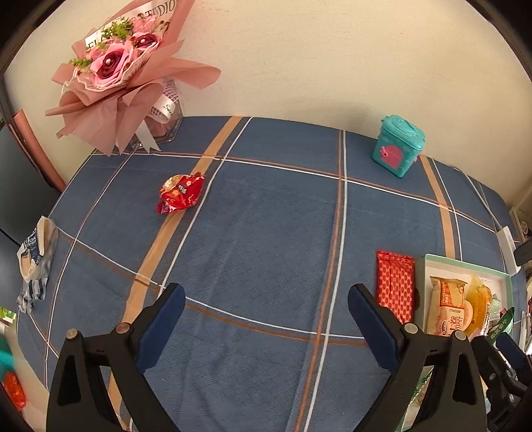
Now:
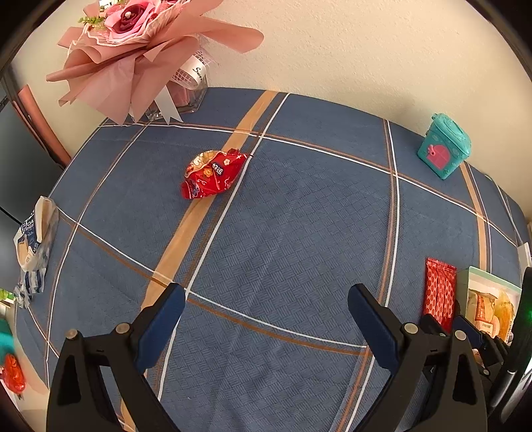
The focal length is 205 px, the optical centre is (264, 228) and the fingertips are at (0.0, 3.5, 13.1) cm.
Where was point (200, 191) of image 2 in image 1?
[169, 207]
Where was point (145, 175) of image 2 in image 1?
[129, 198]
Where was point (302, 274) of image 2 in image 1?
[252, 270]
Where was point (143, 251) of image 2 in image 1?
[128, 258]
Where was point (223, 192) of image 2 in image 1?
[190, 207]
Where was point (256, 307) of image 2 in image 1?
[215, 298]
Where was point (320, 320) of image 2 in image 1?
[269, 308]
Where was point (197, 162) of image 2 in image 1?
[167, 184]
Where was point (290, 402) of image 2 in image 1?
[248, 384]
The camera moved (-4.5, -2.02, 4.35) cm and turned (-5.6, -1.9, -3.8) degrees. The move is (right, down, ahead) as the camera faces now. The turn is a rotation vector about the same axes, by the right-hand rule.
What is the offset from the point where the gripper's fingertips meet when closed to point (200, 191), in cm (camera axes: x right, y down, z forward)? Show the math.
Match in image 1: (169, 207)
Lens distortion: too large to triangulate
Depth ≈ 18.8 cm
Right of the camera ≈ -6.2 cm
Down from the camera ≈ -3.6 cm
From the fingertips = (right, down, depth) - fingertips = (-6.2, -3.6, 18.8) - (0.0, 3.5, 13.1) = (-6.2, -7.1, 5.7) cm
Between the fingers? no
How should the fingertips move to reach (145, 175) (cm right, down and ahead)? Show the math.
Match in image 1: (129, 198)
Lens distortion: too large to triangulate
Depth ≈ 25.2 cm
Right of the camera ≈ -17.3 cm
Down from the camera ≈ -7.6 cm
From the fingertips = (right, down, depth) - fingertips = (-17.3, -7.6, 25.2) - (0.0, 3.5, 13.1) = (-17.3, -11.1, 12.1) cm
Between the fingers? no
